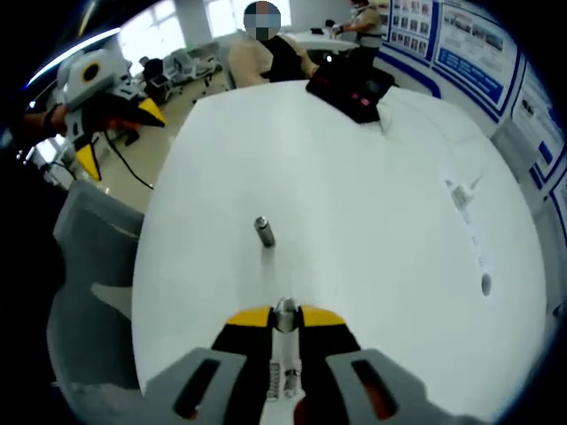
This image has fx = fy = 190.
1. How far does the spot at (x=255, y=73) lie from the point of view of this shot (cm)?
65.2 cm.
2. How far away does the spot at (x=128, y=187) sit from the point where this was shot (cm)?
150.2 cm.
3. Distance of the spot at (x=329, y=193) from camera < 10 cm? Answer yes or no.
No.
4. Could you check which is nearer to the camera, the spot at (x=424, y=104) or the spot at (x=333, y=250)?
The spot at (x=333, y=250).
